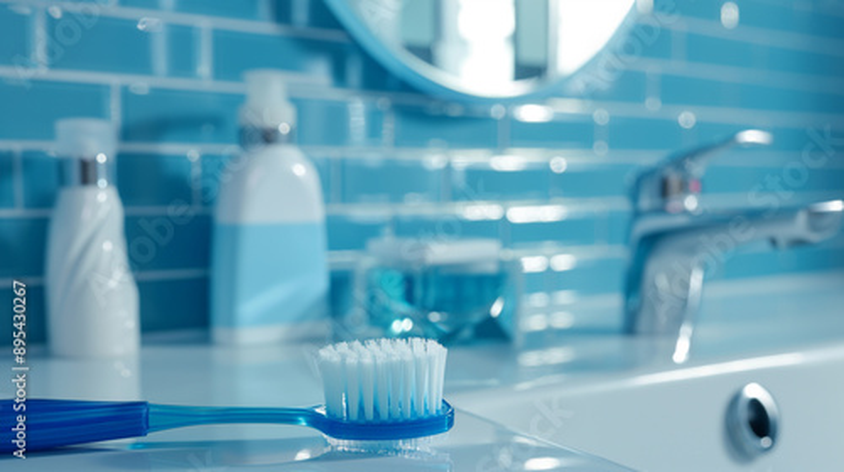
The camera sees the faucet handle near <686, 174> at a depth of 0.89 meters.
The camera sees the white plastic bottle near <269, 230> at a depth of 0.81 meters.
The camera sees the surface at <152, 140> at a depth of 0.83 meters.
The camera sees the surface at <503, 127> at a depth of 0.98 meters.
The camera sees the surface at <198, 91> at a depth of 0.85 meters.
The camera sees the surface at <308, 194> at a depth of 0.82 meters.
